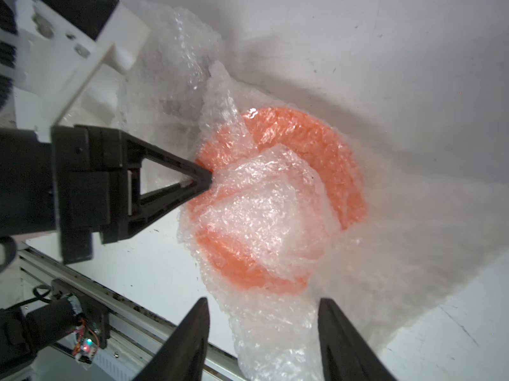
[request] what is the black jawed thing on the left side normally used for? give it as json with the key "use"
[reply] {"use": "gripping and picking up objects"}
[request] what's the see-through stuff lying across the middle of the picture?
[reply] bubble wrap
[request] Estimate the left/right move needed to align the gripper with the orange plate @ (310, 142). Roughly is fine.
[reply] Right by 4 centimeters.
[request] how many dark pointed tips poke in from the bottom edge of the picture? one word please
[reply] two
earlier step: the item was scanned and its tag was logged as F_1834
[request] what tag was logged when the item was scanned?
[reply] the tag logged for the item was F_1834.
